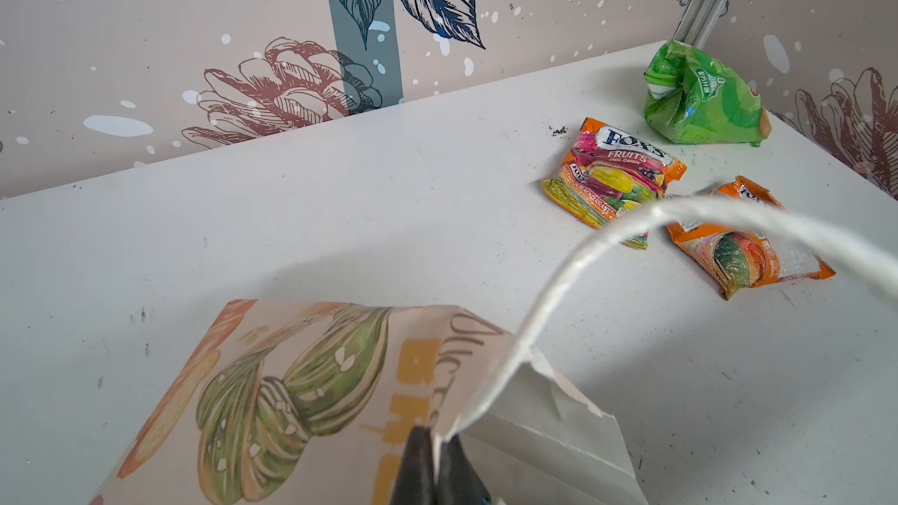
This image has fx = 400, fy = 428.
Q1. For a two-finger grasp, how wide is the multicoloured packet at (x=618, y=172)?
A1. 10.9 cm

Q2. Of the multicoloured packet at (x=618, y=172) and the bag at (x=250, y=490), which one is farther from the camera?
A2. the multicoloured packet

